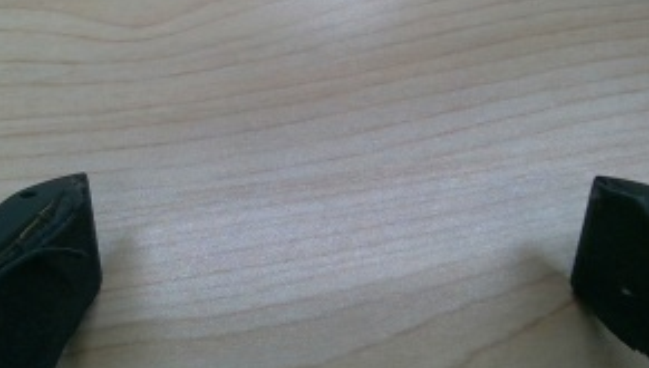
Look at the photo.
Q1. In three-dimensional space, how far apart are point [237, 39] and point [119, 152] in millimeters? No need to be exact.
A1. Just about 41 millimetres.

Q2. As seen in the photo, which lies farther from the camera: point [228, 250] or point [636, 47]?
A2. Looks like point [636, 47].

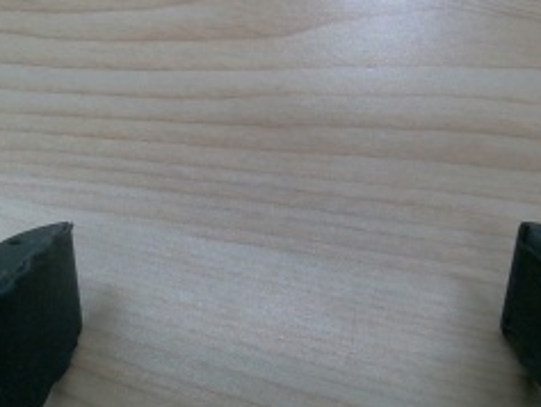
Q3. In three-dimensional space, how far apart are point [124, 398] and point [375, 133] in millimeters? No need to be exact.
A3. Just about 83 millimetres.

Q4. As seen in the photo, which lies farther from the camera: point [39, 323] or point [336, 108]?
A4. Looks like point [336, 108].

